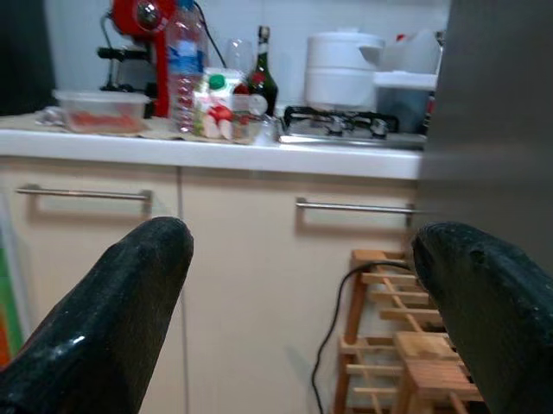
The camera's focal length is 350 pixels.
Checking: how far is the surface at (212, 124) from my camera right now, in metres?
0.553
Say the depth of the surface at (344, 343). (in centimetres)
63.4
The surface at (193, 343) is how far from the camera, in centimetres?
65.9
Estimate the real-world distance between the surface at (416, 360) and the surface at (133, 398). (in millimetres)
367
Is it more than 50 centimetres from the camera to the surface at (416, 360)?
no
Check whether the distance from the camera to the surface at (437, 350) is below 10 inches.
no
